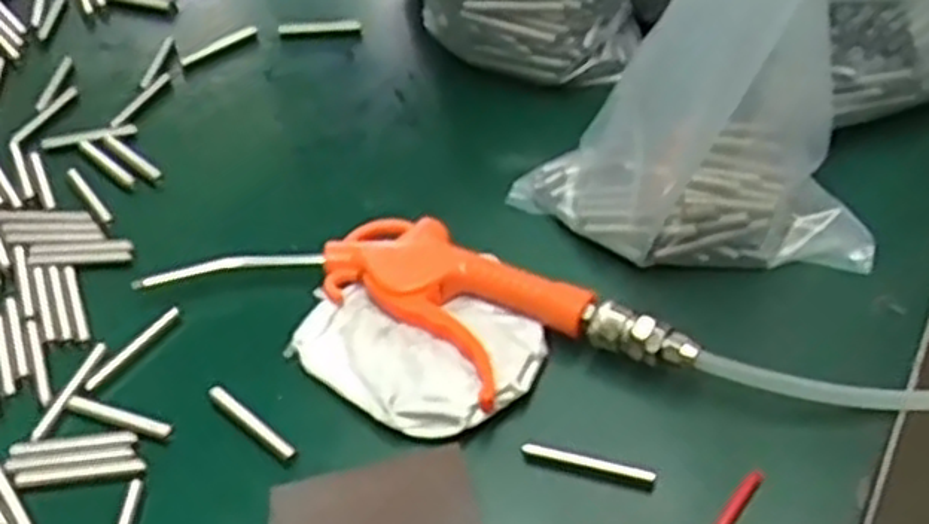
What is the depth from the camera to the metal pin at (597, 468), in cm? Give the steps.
Opposite edges: (520, 446), (655, 481)
Actual span across the view ≈ 6.1 cm
Apparent span = √((655 - 520)² + (481 - 446)²) = 139 px
Focal length ≈ 970 px
Depth = focal length · actual span / apparent span = 970 · 6.1 / 139 = 42.6 cm
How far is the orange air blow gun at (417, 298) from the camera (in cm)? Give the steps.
Opposite edges: (133, 284), (697, 355)
Actual span across the view ≈ 28.2 cm
Apparent span = √((697 - 133)² + (355 - 284)²) = 568 px
Depth = focal length · actual span / apparent span = 970 · 28.2 / 568 = 48.2 cm
